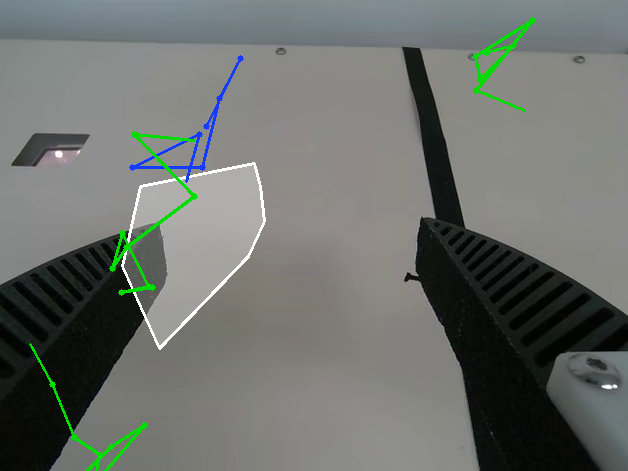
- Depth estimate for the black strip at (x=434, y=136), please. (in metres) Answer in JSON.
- {"value_m": 0.421}
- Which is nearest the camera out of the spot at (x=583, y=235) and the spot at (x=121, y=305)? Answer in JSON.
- {"value": "spot at (x=121, y=305)"}
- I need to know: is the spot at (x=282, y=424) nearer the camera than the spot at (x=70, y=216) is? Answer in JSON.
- {"value": true}
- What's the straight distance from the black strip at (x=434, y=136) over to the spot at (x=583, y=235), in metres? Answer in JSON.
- {"value_m": 0.173}
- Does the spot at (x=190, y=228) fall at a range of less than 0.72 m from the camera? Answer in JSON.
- {"value": true}
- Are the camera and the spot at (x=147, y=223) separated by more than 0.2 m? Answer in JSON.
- {"value": true}
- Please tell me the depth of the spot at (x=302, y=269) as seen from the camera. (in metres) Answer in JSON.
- {"value_m": 0.320}
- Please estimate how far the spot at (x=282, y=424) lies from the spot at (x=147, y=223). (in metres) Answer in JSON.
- {"value_m": 0.212}
